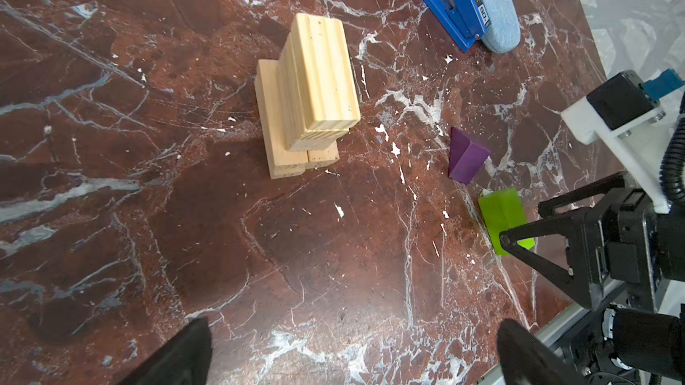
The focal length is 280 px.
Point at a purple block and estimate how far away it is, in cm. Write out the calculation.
Position in the image: (465, 155)
Edges: (448, 175), (472, 138)
Span in pixels = √((472 − 448)² + (175 − 138)²) = 44 px
Actual span ≈ 4.3 cm
Depth = focal length × actual span / span in pixels = 280 × 4.3 / 44 = 27.4 cm
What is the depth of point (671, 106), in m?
0.188
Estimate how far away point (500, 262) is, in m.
0.314
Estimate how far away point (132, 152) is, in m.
0.186
